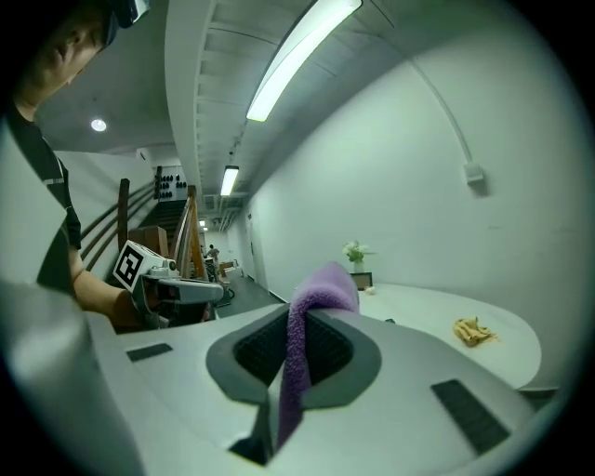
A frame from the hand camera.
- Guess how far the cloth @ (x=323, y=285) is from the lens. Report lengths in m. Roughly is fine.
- roughly 0.10 metres
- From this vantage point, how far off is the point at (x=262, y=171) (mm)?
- roughly 2442 millimetres
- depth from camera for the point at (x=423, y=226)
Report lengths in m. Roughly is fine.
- roughly 0.62 metres
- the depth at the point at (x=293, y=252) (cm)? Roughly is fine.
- roughly 184 centimetres
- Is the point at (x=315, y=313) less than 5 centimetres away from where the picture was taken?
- nope
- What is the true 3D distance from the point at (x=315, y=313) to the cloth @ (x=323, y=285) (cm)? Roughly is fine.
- roughly 2 centimetres
